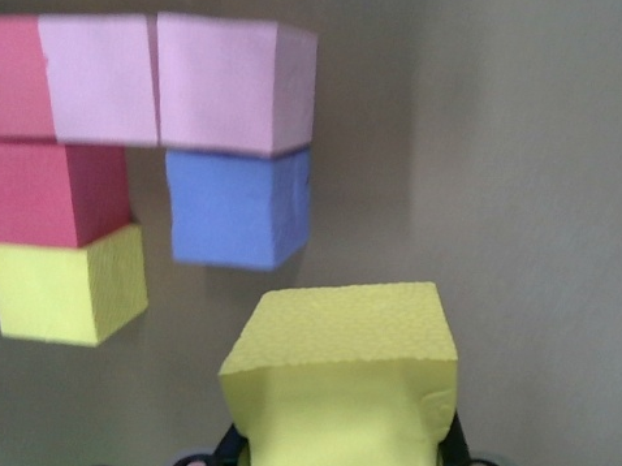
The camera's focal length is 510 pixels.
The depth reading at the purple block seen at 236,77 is 0.239 m.
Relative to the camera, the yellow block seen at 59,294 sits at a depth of 0.297 m.
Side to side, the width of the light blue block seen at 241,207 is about 0.077 m.
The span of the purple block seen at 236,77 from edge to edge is 0.081 m.
